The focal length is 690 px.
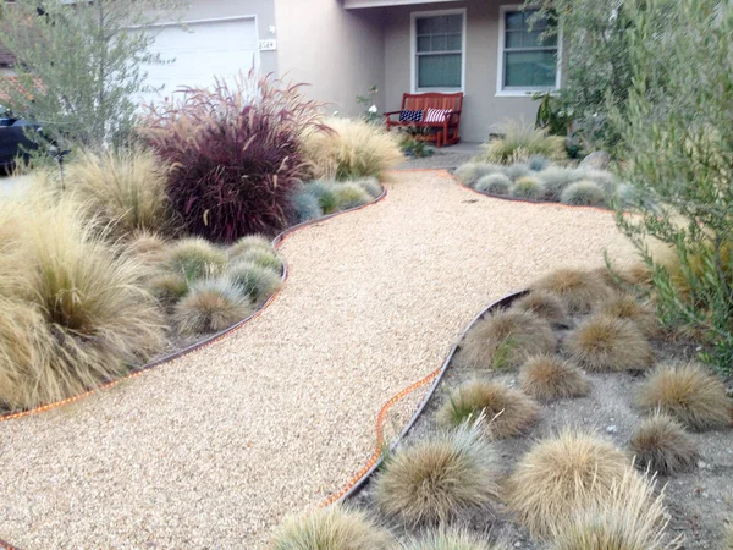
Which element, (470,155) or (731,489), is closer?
(731,489)

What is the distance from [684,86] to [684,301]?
1450 mm

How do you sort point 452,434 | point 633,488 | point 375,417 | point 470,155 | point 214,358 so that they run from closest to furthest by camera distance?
point 633,488 → point 452,434 → point 375,417 → point 214,358 → point 470,155

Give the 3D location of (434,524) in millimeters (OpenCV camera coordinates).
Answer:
(260, 958, 2643)

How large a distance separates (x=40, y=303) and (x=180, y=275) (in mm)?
1437

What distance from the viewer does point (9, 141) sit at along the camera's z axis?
11.9 meters

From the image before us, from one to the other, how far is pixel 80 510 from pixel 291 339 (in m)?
1.86

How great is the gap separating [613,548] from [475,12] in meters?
12.6

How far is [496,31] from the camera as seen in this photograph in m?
13.1

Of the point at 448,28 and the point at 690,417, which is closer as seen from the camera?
the point at 690,417

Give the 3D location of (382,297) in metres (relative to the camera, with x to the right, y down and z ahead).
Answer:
(0.12, 0.17, 5.19)

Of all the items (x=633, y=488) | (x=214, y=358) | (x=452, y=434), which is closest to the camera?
(x=633, y=488)

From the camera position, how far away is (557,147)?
1009cm

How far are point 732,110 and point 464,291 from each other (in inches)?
100

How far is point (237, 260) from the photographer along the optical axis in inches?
228

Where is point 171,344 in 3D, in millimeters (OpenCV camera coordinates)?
(-1268, 449, 4484)

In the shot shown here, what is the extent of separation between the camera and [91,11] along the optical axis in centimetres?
701

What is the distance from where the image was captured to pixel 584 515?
7.76ft

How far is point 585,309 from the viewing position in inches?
183

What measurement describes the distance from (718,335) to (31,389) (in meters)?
3.58

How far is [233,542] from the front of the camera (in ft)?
8.85

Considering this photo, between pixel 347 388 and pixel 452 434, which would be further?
pixel 347 388

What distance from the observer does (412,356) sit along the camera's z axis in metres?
4.24
